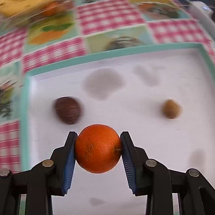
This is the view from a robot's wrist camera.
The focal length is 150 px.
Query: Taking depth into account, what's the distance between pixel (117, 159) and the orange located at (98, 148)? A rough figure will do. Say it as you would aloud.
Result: two centimetres
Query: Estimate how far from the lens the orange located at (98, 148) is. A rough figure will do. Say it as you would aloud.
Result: ten centimetres
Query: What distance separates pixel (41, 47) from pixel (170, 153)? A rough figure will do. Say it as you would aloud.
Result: twenty-seven centimetres
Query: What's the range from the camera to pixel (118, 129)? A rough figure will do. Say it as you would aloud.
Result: nineteen centimetres
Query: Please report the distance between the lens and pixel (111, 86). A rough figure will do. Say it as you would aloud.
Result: twenty-one centimetres
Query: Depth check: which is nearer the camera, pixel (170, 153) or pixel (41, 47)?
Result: pixel (170, 153)
